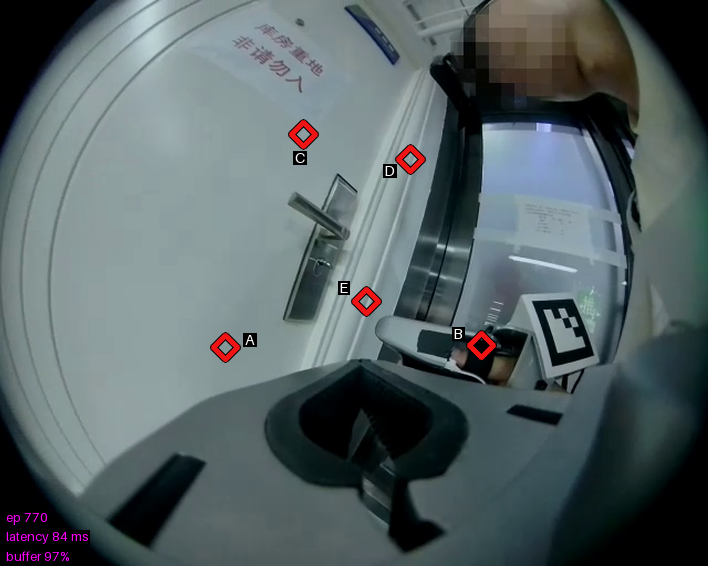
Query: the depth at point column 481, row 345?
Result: 0.101 metres
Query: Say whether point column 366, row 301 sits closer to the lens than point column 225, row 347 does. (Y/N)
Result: N
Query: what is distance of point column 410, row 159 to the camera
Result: 0.437 metres
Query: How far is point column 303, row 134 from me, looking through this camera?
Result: 0.254 metres
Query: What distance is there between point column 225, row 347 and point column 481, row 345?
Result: 0.367 metres
